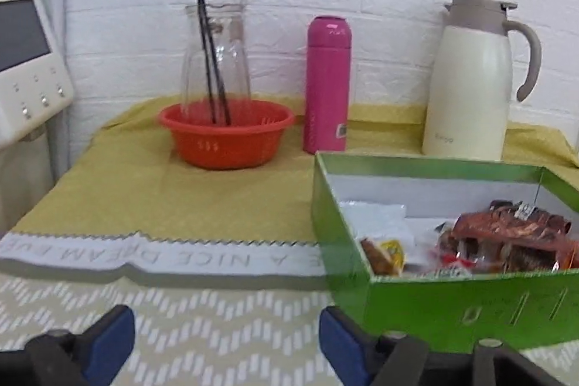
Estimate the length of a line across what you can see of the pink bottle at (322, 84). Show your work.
True size ≈ 6.5 cm
Edges: (304, 84), (350, 86)
Size in the image = √((350 - 304)² + (86 - 84)²) = 46 px
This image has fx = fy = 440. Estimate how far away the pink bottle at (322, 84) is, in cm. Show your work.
Depth = focal length × true size / size in the image = 440 × 6.5 / 46 = 62.2 cm
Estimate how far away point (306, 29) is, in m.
0.633
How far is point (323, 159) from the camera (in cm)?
41.6
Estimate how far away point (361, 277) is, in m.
0.245
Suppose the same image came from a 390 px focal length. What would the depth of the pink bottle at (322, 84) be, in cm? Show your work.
Depth = focal length × true size / size in the image = 390 × 6.5 / 46 = 55.1 cm
